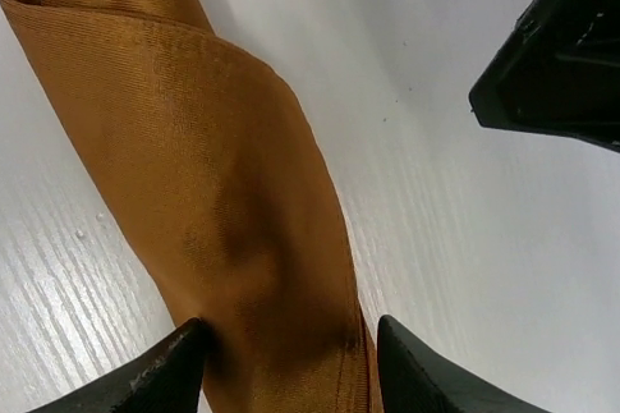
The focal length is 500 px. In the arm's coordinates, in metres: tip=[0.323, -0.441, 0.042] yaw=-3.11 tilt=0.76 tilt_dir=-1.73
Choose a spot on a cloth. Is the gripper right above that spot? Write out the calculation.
Cloth: pixel (192, 140)
Going straight down, the gripper lands at: (286, 320)
Gap right in the image ~ -0.024 m
Gap up in the image ~ 0.051 m
Image right, in the arm's axes = (cos(yaw), sin(yaw)) = (cos(-3.11), sin(-3.11)) = (-1.000, -0.032)
Image up, in the arm's axes = (-sin(yaw), cos(yaw)) = (0.032, -1.000)
Move = gap right * image right + gap up * image up = -0.024 * (-1.000, -0.032) + 0.051 * (0.032, -1.000) = (0.026, -0.050) m
Goal = tip + move = (0.323, -0.441) + (0.026, -0.050) = (0.349, -0.491) m
Length of the move = sqrt(0.026**2 + (-0.050)**2) = 0.056 m
Lined up (within 0.02 m)? 0.056 >= 0.02, so no
